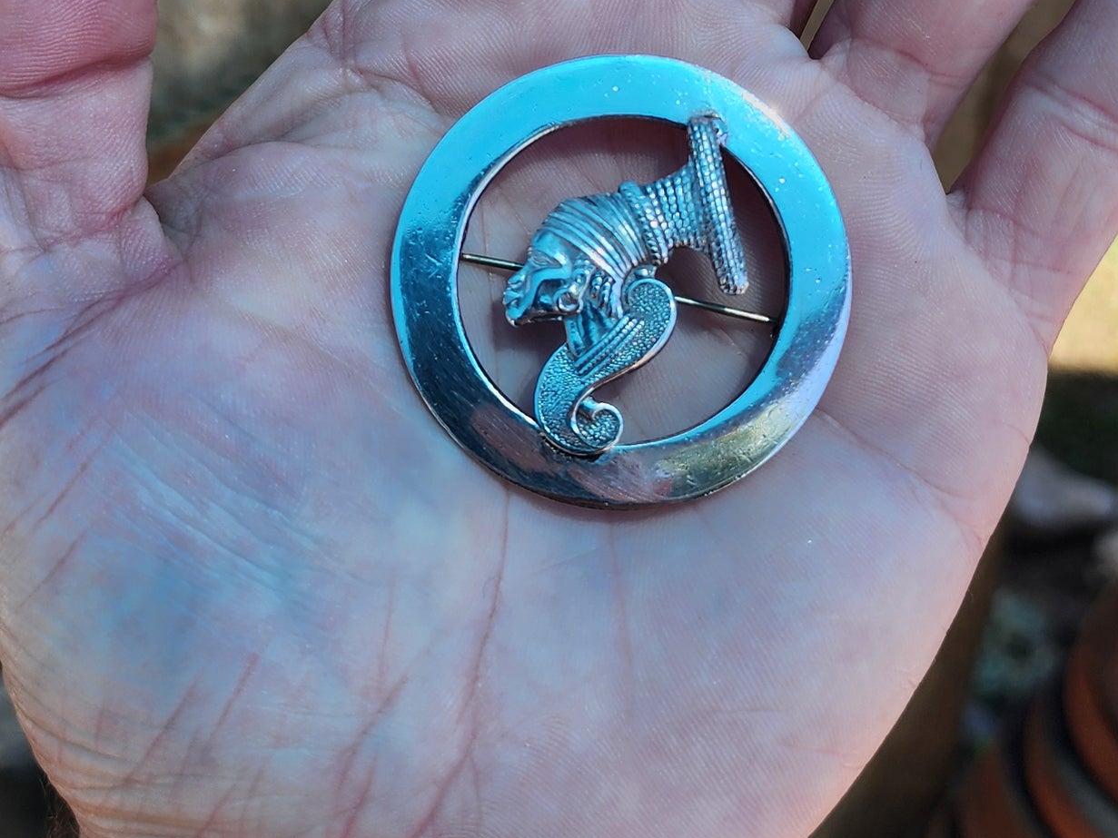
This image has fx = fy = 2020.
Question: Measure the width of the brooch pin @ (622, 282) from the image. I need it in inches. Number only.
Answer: 1.8

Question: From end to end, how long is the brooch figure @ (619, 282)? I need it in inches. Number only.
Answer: 1.4

